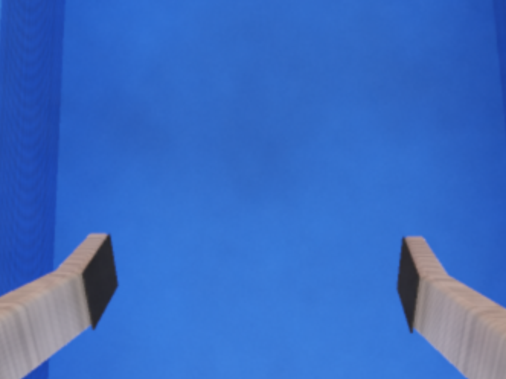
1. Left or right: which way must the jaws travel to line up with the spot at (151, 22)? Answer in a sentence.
To reach the spot at (151, 22), the hand has to go left.
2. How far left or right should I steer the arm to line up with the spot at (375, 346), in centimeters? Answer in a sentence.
Measured left/right from the fingertips, the spot at (375, 346) sits 4.4 centimeters to the right.
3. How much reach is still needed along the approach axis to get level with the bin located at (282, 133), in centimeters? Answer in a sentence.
Only counting the approach direction, the bin located at (282, 133) is forward of the fingertip plane by 8.2 centimeters.
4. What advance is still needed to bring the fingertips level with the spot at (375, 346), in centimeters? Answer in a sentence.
Along the gripper's pointing direction, the spot at (375, 346) lies ahead of the fingertips by 3.8 centimeters.
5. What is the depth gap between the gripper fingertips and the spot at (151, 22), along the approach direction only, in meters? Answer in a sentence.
Only counting the approach direction, the spot at (151, 22) is forward of the fingertip plane by 0.107 meters.
